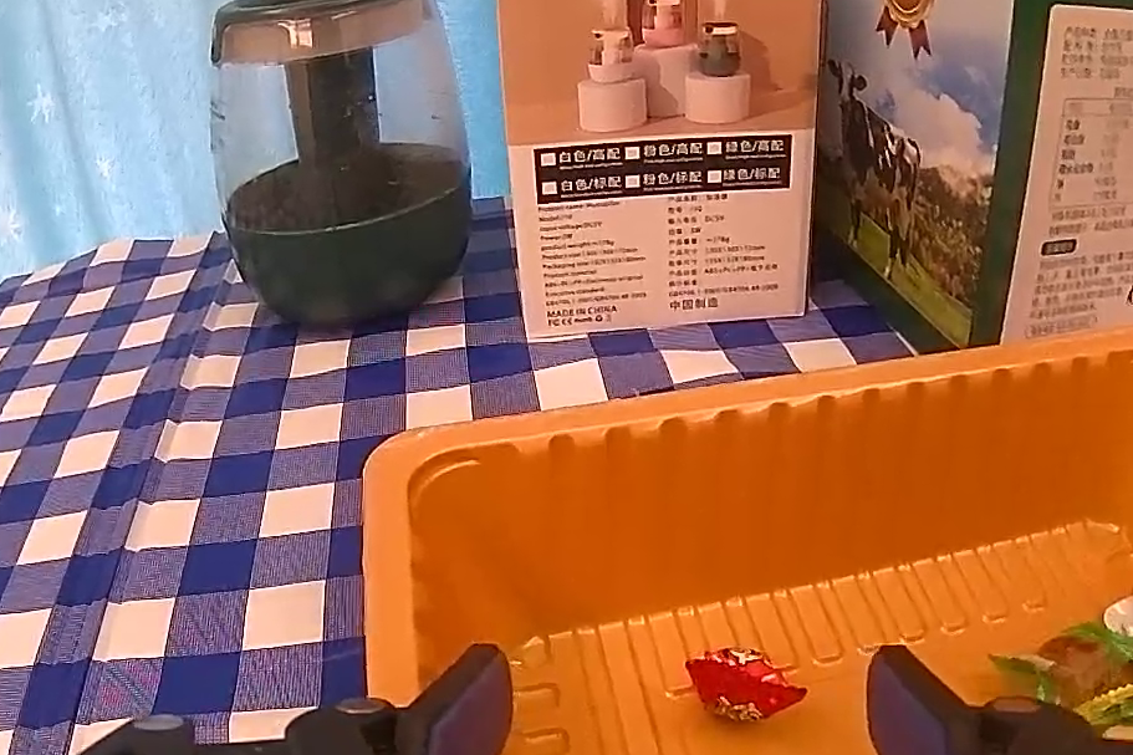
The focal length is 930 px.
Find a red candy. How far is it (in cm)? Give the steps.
Location: (744, 687)
Edges: (699, 700), (776, 668)
Size in the image = sqrt((776 - 699)^2 + (700 - 668)^2) = 83 px
True size: about 2.3 cm
Depth = focal length * true size / size in the image = 930 * 2.3 / 83 = 25.8 cm
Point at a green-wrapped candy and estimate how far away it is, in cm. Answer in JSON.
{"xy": [1073, 659], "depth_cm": 26.0}
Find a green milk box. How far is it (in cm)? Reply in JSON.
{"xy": [1030, 112], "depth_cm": 31.6}
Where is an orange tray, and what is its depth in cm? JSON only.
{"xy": [818, 448], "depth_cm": 27.3}
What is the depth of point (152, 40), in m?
0.611
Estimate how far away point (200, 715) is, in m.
0.247
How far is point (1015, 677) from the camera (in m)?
0.265
